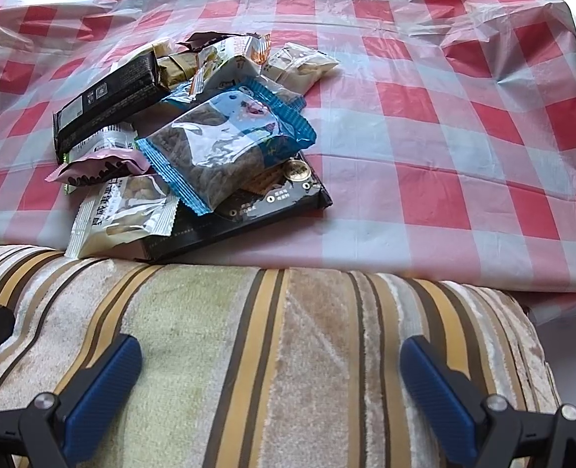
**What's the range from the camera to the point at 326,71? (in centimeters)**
27.0 cm or so.

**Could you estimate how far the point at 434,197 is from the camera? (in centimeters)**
Roughly 20.8 cm from the viewpoint.

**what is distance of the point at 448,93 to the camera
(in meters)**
0.271 m or so.

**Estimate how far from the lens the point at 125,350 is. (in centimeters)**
It's about 9.0 cm away.

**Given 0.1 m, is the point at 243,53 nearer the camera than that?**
No.

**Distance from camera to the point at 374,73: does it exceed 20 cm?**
Yes.

